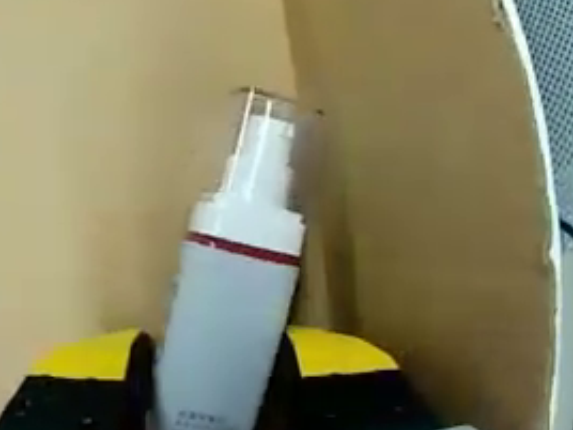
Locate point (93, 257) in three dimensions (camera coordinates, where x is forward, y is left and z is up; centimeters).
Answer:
(12.3, 5.5, -1.4)

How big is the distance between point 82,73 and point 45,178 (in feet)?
0.112

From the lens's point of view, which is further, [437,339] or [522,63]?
[437,339]

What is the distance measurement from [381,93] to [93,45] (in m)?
0.088

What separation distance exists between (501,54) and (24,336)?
137 mm

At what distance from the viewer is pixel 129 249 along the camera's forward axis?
0.416 ft

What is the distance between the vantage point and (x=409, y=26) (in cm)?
8.5

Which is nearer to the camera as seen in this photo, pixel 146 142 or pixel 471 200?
pixel 471 200

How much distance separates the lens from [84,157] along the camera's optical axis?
0.122 m

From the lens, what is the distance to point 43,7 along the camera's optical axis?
4.58 inches

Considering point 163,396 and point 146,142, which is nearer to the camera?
point 163,396

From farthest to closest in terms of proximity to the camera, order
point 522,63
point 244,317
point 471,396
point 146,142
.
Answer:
1. point 146,142
2. point 244,317
3. point 471,396
4. point 522,63

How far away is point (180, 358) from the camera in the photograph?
0.329ft

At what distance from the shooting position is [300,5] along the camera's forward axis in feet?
0.433

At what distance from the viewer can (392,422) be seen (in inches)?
2.94

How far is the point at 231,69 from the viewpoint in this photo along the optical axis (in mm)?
139

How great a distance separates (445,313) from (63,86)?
120mm

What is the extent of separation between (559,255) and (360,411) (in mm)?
44

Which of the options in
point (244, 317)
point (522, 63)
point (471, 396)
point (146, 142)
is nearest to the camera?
point (522, 63)

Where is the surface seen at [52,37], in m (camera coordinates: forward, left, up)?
(0.118, 0.072, 0.053)

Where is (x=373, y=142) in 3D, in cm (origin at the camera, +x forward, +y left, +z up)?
(10.8, -2.1, 1.7)

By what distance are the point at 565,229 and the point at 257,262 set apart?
17.0 centimetres

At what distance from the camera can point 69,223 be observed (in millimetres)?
120
